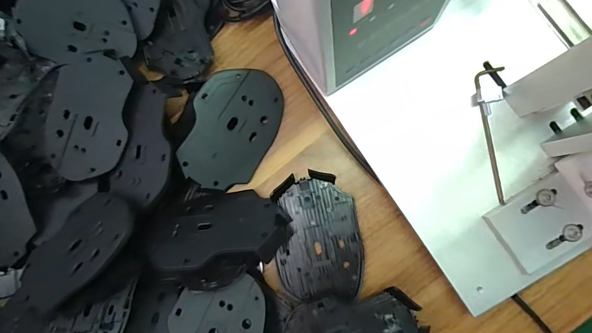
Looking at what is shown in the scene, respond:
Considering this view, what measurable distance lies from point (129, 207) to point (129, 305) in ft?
0.25

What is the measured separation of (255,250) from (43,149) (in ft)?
0.72

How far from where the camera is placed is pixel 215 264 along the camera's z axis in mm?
302

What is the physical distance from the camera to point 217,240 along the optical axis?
0.29m

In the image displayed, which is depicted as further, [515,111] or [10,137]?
[10,137]

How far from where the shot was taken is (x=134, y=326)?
288 mm

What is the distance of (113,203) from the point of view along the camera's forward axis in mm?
306

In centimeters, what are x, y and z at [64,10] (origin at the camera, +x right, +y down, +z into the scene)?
(-21.2, -14.2, 32.8)

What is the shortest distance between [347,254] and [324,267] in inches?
0.89

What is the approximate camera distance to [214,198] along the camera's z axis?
331 mm

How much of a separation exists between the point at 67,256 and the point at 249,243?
149 millimetres

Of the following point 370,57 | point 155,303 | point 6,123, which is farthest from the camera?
point 6,123

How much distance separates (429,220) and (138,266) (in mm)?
233

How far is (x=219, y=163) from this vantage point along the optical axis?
321mm

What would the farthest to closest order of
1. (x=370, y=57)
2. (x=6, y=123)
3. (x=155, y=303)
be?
1. (x=6, y=123)
2. (x=155, y=303)
3. (x=370, y=57)

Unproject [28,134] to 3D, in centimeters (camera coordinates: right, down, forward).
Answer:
(-24.8, -3.0, 33.3)

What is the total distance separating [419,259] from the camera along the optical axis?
12.48 inches

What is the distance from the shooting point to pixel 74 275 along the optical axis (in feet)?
0.92

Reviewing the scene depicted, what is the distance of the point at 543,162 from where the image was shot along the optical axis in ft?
0.92

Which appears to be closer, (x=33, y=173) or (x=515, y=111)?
(x=515, y=111)

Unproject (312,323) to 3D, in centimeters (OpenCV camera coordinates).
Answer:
(1.3, 12.6, 29.5)

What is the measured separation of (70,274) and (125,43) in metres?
0.20

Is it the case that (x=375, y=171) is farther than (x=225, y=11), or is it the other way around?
(x=225, y=11)
